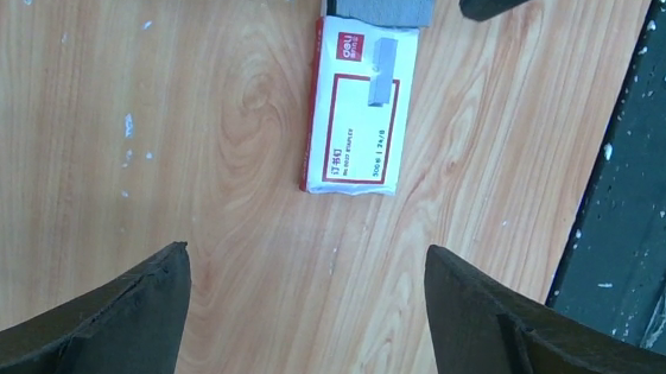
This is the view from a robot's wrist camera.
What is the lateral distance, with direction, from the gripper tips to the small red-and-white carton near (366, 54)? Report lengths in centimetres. right 2.2 centimetres
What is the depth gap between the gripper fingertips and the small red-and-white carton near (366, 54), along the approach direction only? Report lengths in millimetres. 84 millimetres
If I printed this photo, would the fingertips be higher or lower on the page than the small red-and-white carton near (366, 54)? lower
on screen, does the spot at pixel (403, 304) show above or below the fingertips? below
